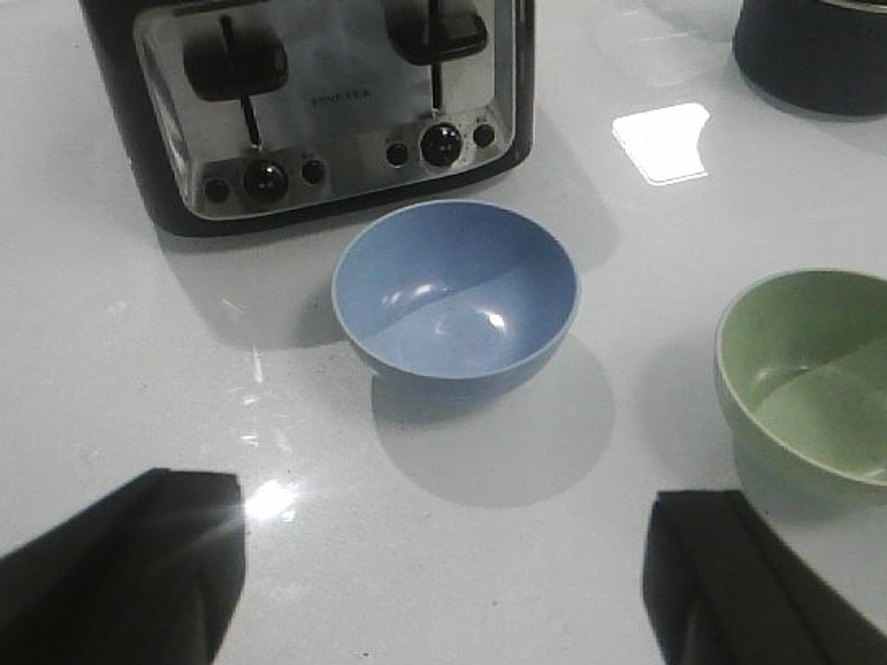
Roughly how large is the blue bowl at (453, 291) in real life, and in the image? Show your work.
Actual size ≈ 13.1 cm
Edges: (333, 299), (575, 299)
Size in the image = 575 - 333 = 242 px
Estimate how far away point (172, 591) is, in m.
0.09
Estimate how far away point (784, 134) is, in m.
0.60
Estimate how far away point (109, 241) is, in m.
0.54
